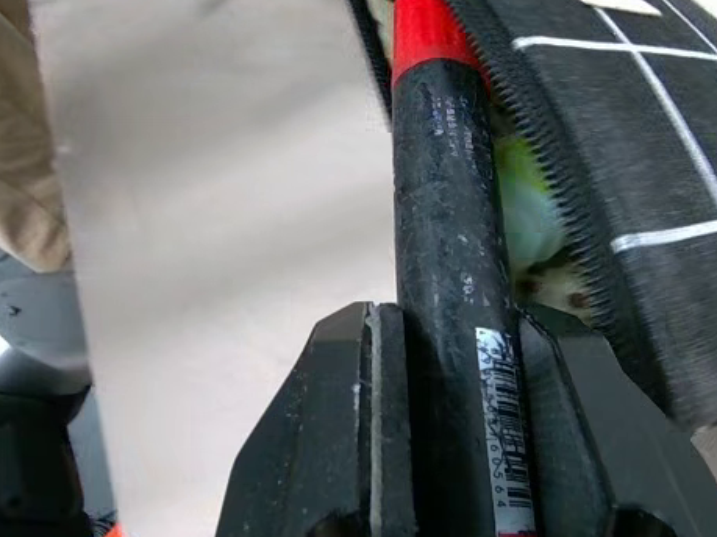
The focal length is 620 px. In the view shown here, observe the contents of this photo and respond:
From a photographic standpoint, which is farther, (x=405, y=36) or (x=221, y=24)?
(x=221, y=24)

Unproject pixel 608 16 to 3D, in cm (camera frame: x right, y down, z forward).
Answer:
(5.2, -5.3, 12.5)

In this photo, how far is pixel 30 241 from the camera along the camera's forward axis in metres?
0.863

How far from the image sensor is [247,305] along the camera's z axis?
0.671ft

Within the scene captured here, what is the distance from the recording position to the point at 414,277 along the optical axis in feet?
0.300

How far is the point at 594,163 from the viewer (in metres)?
0.098

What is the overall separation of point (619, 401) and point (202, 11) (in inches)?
10.77

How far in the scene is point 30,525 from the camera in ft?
0.935

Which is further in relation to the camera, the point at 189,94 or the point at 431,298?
the point at 189,94

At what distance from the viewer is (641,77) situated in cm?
11.4

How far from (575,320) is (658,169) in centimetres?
3.5

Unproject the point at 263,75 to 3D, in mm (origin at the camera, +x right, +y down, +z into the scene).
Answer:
(-39, -79, 251)

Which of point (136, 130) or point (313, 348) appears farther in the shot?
point (136, 130)

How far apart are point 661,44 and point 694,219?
50 millimetres

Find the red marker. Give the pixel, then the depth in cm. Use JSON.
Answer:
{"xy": [445, 275], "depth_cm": 8.8}

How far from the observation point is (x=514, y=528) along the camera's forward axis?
0.068m

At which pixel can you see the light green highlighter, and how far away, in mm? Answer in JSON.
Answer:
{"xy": [524, 203], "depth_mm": 107}

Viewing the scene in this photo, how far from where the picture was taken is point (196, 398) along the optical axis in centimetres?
19.6
